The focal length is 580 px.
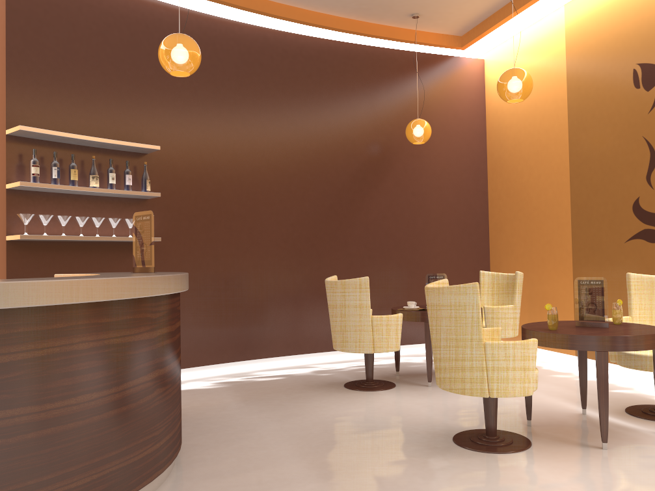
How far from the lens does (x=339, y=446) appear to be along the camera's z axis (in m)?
3.59

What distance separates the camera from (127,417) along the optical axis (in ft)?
8.74

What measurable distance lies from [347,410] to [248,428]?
2.75 ft

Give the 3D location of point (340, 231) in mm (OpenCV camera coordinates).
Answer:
(154, -162, 6844)

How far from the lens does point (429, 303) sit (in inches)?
142

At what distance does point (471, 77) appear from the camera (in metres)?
7.59

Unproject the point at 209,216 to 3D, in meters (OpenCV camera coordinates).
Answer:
(-1.24, -0.30, 6.04)

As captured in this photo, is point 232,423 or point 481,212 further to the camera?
point 481,212

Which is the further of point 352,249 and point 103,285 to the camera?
point 352,249

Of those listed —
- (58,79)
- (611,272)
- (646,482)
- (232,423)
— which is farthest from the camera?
(611,272)

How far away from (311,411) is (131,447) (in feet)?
6.47

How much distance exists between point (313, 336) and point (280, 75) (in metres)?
3.00

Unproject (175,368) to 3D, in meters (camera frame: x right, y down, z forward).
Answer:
(-0.84, 0.68, 3.21)

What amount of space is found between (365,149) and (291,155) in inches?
39.1

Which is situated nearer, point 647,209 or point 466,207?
point 647,209

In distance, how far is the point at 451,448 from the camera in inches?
138

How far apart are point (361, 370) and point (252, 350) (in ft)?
3.93

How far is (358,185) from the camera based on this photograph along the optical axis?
6.97 metres

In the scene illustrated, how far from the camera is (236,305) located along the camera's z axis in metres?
6.18

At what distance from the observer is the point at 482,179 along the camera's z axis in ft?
24.9

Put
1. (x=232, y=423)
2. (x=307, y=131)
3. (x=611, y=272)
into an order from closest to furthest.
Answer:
1. (x=232, y=423)
2. (x=611, y=272)
3. (x=307, y=131)

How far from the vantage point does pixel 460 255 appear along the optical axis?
24.4 ft

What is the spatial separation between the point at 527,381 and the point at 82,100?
4.40 meters
